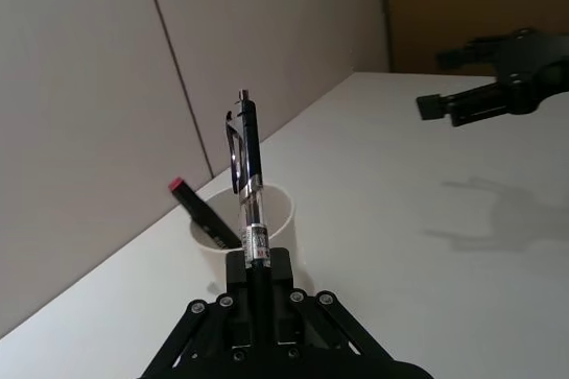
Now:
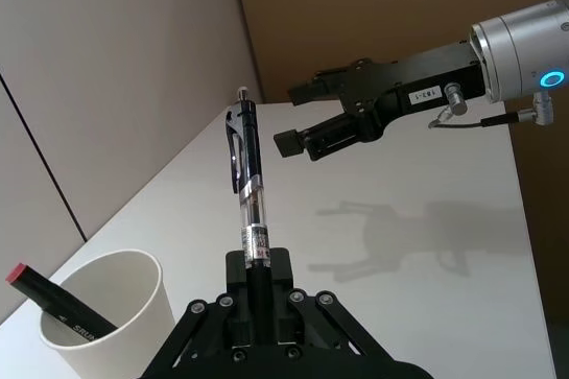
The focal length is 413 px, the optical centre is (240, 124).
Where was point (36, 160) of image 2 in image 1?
[182, 99]
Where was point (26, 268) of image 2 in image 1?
[182, 182]
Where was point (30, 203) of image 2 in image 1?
[174, 135]
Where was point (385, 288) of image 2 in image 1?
[509, 266]
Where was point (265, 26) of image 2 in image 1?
out of view
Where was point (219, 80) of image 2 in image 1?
[349, 43]
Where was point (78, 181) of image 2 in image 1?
[213, 122]
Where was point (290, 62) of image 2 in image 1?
[428, 29]
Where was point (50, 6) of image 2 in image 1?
out of view
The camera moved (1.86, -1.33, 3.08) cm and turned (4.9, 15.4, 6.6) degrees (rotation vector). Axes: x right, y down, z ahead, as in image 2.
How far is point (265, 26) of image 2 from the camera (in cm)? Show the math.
Same point in image 1: out of view, so can't triangulate
Depth by eye ~ 88.4 cm
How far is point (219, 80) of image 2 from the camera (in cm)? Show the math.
Same point in image 1: (349, 43)
Lens distortion: small
With the camera's turn undone = (349, 43) rotated by (-4.9, -15.4, -6.6) degrees = (228, 76)
Shift in x = 228 - 219 = 9 px, too small to triangulate
Depth by eye ~ 85.3 cm
